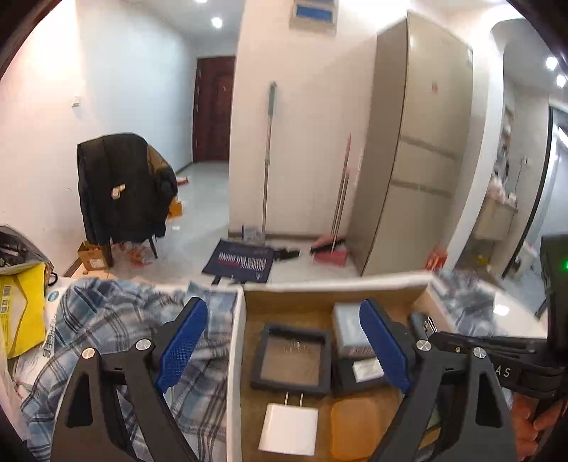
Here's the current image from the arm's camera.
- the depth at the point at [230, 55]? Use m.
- 2.77 meters
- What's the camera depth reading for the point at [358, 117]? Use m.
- 1.27 meters
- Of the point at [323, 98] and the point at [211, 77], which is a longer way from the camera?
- the point at [211, 77]
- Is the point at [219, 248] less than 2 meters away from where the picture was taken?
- yes
